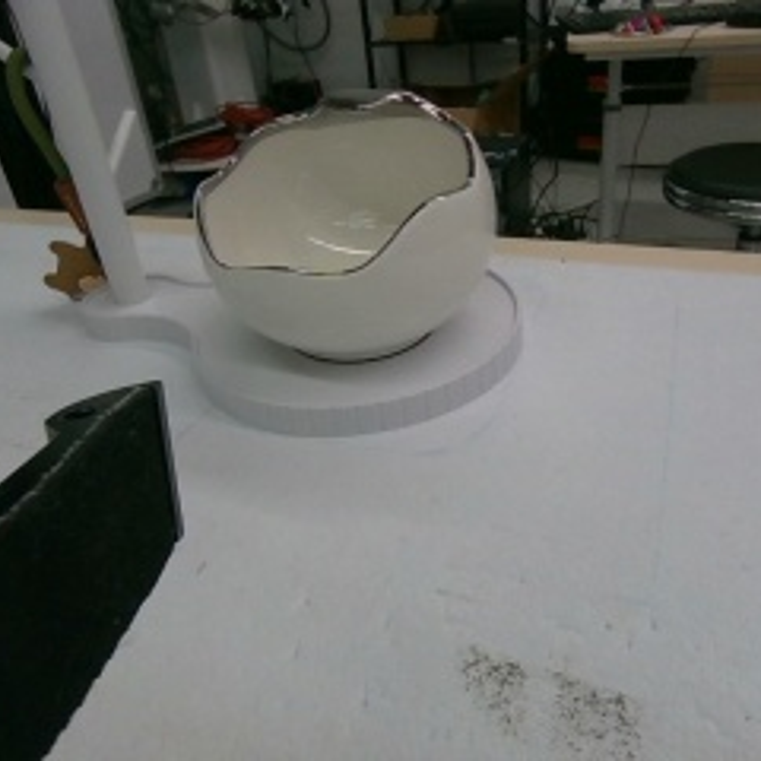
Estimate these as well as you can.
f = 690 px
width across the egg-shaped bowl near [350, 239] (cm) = 12.4
